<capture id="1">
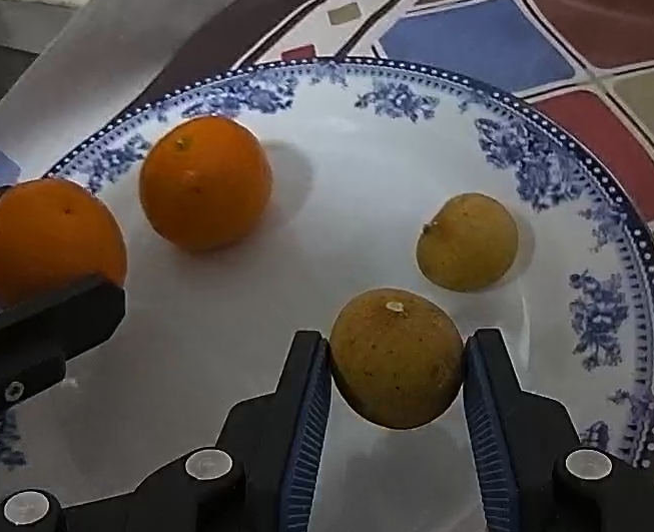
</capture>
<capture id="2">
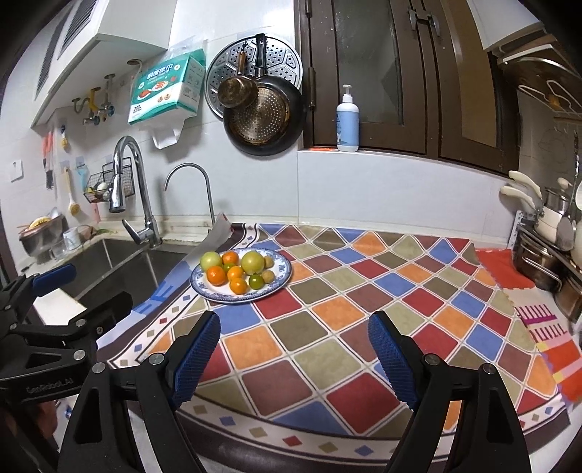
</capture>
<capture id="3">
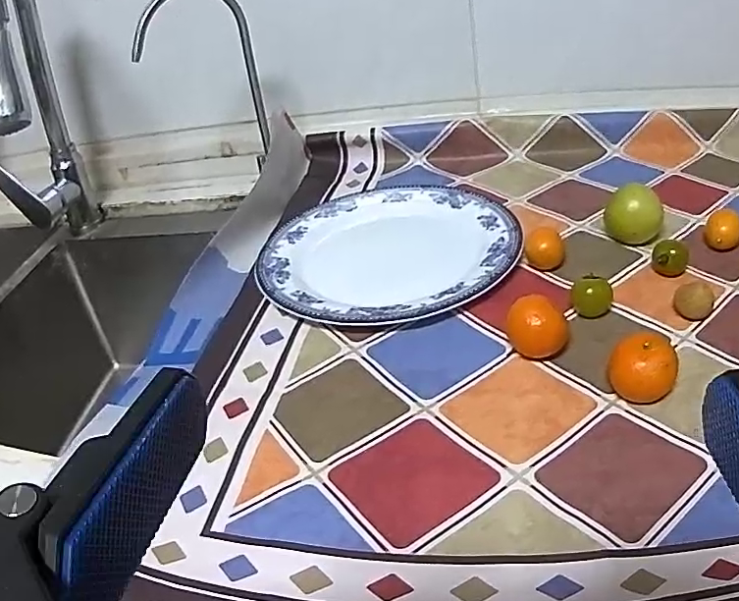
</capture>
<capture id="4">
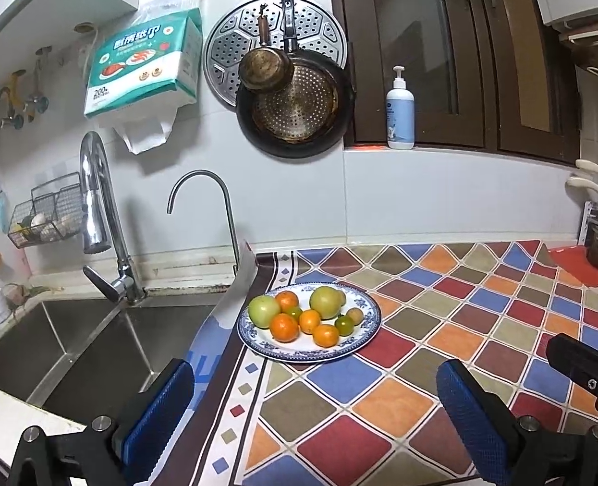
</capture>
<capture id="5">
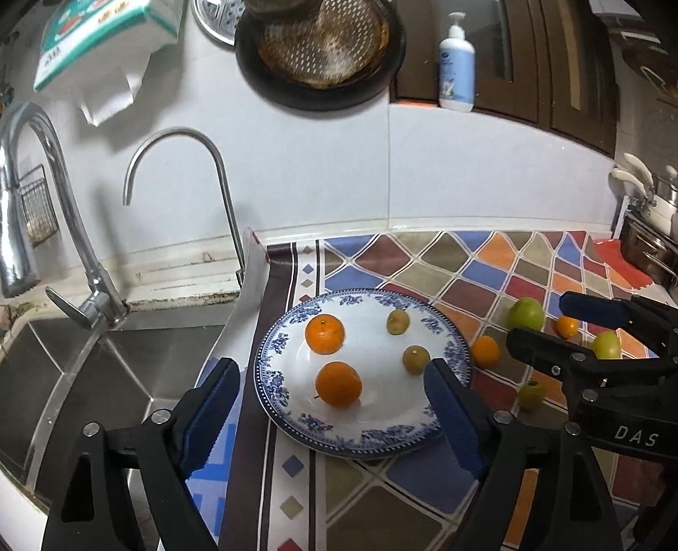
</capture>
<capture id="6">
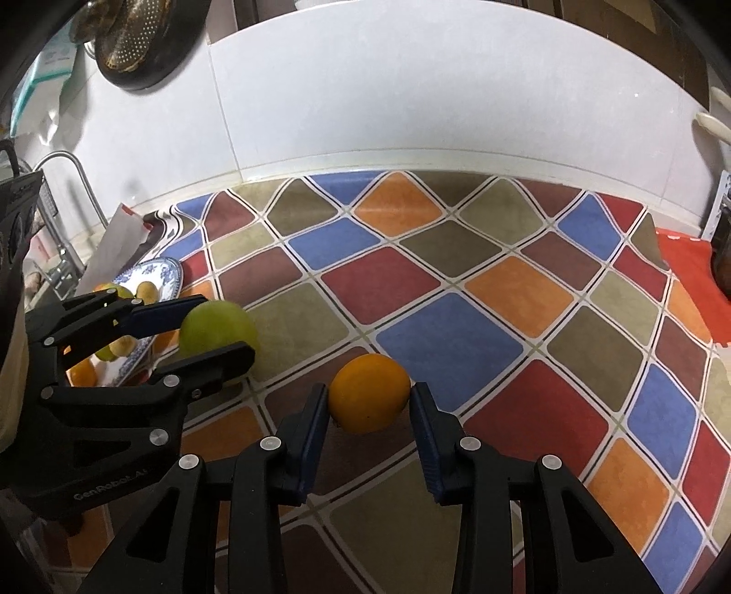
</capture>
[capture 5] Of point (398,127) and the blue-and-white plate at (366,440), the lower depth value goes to the blue-and-white plate at (366,440).
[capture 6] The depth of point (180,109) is 0.233 meters.
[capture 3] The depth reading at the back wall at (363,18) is 0.609 meters.
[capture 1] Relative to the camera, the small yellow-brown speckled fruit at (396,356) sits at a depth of 0.114 meters.
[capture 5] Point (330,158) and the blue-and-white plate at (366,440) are 0.359 meters apart.
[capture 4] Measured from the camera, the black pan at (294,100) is 0.513 meters away.
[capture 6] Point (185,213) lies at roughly 0.320 meters from the camera.
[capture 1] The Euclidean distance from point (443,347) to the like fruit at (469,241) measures 0.052 meters.
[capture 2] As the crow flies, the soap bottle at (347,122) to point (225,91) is 0.315 meters.
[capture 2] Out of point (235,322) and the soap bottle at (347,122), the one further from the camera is the soap bottle at (347,122).
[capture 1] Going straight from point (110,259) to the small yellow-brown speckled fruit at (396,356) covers 0.081 meters.
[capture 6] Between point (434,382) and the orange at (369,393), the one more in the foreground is the orange at (369,393).
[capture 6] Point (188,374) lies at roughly 0.102 meters from the camera.
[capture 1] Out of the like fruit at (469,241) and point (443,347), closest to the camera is point (443,347).
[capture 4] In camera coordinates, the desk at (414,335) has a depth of 0.389 meters.
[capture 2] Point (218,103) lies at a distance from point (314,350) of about 0.659 meters.
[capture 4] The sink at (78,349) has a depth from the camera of 0.436 meters.
